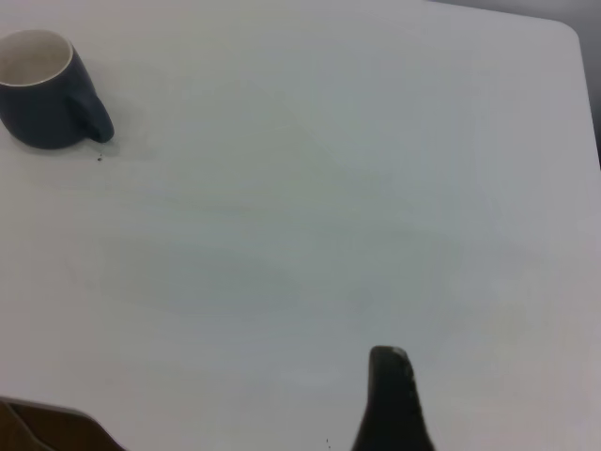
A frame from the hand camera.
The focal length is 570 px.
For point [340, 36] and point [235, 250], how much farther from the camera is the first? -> 16.1 cm
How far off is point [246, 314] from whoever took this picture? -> 50.1 cm
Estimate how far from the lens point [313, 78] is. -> 65.5 cm
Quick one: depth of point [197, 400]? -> 46.0 cm
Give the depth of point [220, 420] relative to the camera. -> 45.3 cm
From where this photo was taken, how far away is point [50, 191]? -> 55.7 cm
